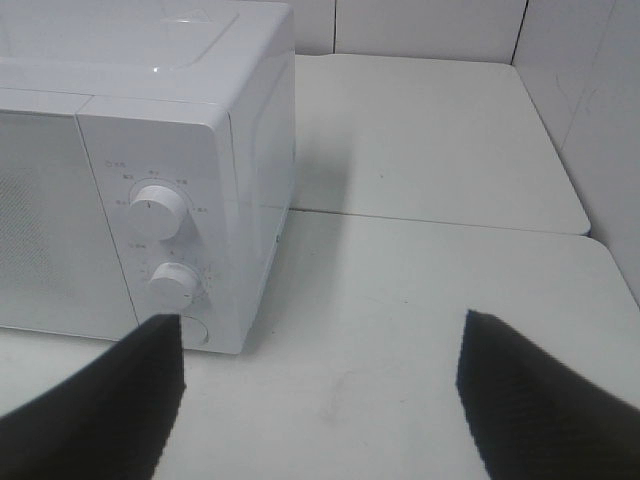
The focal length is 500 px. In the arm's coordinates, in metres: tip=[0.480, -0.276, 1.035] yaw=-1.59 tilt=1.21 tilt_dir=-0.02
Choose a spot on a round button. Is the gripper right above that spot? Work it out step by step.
Round button: at (158, 210)
Where the gripper would land: below the picture
Offset right in the picture ≈ -0.105 m
Offset up in the picture ≈ 0.192 m
Picture right, in the arm's axes = (cos(yaw), sin(yaw)) = (cos(-1.59), sin(-1.59)) = (-0.019, -1.000)
Picture up, in the arm's axes = (-sin(yaw), cos(yaw)) = (1.000, -0.019)
Move = offset right * picture right + offset up * picture up = -0.105 * (-0.019, -1.000) + 0.192 * (1.000, -0.019) = (0.194, 0.101) m
New position = tip + move = (0.480, -0.276) + (0.194, 0.101) = (0.674, -0.175) m
Distance to move = sqrt(0.194^2 + 0.101^2) = 0.219 m
Lined up (within 0.02 m)? 0.219 >= 0.02, so no
